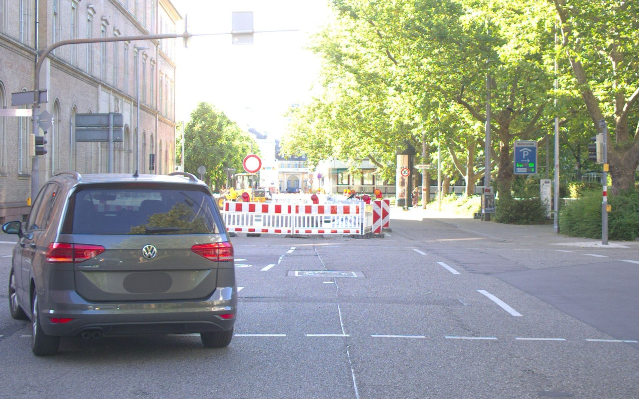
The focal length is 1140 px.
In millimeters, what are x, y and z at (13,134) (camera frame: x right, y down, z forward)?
(-9373, -1859, 35192)

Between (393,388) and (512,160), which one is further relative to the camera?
(512,160)

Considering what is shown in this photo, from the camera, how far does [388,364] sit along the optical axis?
967 centimetres

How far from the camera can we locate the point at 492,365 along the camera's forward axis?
9770 mm

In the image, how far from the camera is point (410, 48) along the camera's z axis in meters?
55.1

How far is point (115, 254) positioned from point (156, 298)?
0.50m

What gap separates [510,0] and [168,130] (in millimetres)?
35383

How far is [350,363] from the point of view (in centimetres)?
975

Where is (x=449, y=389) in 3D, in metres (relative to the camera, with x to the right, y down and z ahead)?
(1.00, 1.45, 8.58)

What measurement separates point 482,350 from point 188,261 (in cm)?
307

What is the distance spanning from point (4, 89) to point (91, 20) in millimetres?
12164

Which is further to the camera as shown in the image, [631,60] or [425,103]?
[425,103]

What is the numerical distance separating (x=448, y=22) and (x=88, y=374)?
39862 millimetres

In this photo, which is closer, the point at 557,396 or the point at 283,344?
the point at 557,396

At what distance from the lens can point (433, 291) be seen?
52.9ft

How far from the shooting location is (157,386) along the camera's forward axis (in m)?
8.55

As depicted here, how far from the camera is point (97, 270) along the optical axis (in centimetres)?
910

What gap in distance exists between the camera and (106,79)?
48.3m

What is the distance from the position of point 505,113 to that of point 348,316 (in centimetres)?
4394

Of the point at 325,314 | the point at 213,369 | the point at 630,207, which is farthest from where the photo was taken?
the point at 630,207

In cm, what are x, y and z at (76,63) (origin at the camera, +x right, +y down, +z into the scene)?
(-884, -482, 4188)

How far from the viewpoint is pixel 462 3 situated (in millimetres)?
47553

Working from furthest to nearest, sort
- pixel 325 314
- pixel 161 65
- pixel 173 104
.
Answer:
pixel 173 104
pixel 161 65
pixel 325 314
